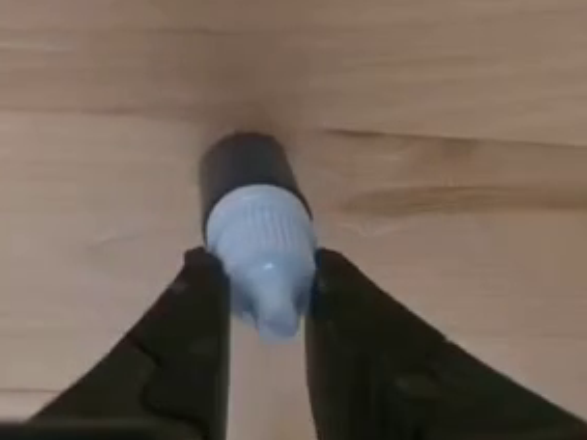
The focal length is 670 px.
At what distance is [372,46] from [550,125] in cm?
4.3

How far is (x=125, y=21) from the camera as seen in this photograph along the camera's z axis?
0.12m

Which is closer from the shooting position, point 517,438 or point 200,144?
point 517,438

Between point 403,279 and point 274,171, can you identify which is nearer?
point 274,171

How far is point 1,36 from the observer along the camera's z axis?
114 mm

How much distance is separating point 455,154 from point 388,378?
77mm

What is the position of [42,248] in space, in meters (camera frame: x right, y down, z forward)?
(-0.052, 0.006, 0.136)

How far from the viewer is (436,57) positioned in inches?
5.23

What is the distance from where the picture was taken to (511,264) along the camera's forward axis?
16.1 cm

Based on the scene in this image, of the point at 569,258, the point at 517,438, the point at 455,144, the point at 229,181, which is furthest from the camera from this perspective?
the point at 569,258

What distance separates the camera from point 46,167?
0.13 m

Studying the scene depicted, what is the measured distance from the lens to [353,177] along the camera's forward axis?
0.466 feet

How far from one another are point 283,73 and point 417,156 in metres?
0.03

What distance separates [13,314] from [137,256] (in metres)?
0.03

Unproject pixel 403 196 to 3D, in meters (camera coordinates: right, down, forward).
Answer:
(0.023, -0.005, 0.147)

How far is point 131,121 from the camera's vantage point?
0.415ft

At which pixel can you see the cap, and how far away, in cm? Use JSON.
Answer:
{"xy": [260, 250], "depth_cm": 10.4}

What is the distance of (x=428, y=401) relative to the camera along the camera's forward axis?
0.07 meters
